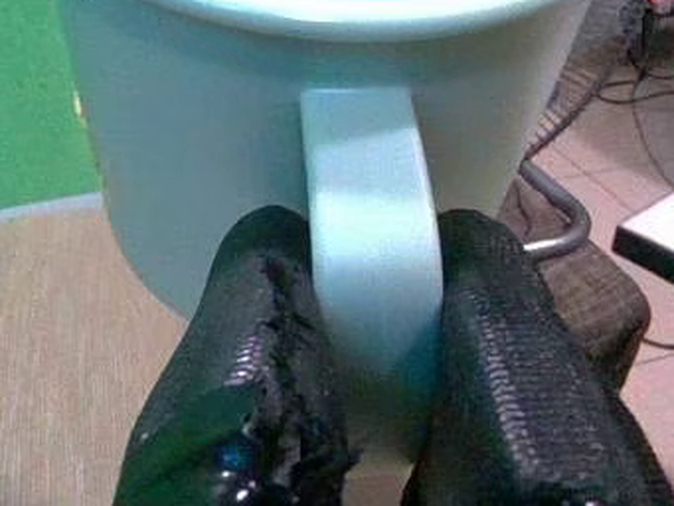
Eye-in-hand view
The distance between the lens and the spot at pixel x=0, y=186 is 14.1 inches.
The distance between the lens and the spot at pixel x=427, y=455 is 3.0 inches.
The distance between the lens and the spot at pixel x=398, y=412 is 3.1 inches.
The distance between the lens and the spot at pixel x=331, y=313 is 2.9 inches.
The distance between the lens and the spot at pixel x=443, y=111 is 3.6 inches.
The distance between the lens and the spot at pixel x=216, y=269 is 3.2 inches.
